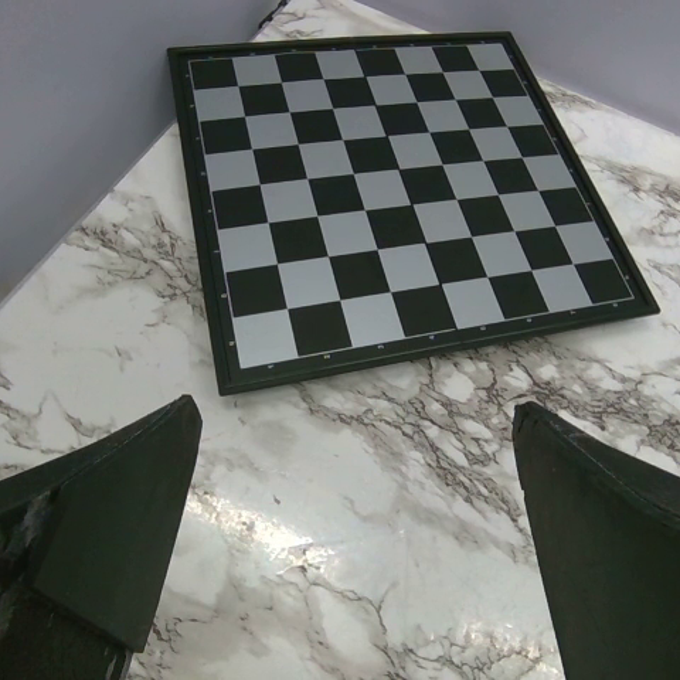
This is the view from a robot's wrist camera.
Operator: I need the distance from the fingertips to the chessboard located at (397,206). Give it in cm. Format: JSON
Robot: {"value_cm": 29.3}
